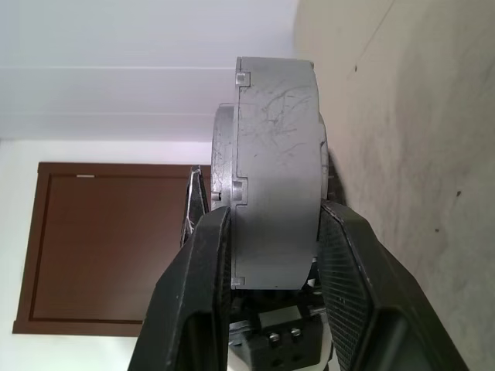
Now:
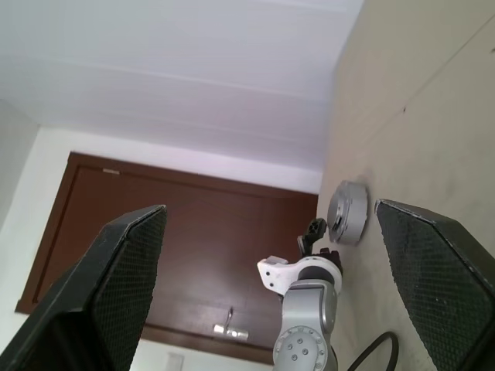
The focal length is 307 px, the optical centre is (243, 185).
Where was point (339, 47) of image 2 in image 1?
[293, 11]
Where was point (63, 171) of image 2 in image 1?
[36, 184]
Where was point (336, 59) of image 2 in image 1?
[293, 24]
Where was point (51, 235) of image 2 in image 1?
[35, 250]
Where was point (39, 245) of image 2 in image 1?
[24, 262]
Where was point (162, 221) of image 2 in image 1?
on the gripper
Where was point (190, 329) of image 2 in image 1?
hidden
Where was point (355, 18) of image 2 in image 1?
out of view
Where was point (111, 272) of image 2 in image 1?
on the gripper
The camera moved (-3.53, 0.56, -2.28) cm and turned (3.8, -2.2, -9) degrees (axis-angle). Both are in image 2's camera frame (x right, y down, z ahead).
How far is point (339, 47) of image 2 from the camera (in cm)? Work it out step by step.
Match in image 1: (293, 11)
Lens distortion: small
With the camera's turn undone = (293, 11) rotated by (-3.8, 2.2, 9) degrees = (328, 46)
Shift in x = 328 - 339 = -11 px
Pixels from centre = 328 - 243 = 85 px
Depth = (focal length * move right - pixels from centre * move ahead) / shift = (307 * (-3.53) - 85 * (-2.28)) / (-11) = (-1083.71 - (-193.8)) / (-11) = -889.91 / (-11) = 80.9 cm
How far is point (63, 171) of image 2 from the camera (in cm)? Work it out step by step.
Match in image 1: (36, 184)
Lens distortion: small
With the camera's turn undone = (36, 184) rotated by (-3.8, 2.2, 9) degrees = (54, 173)
Shift in x = 54 - 63 = -9 px, too small to triangulate
Depth by eye: about 150.1 cm
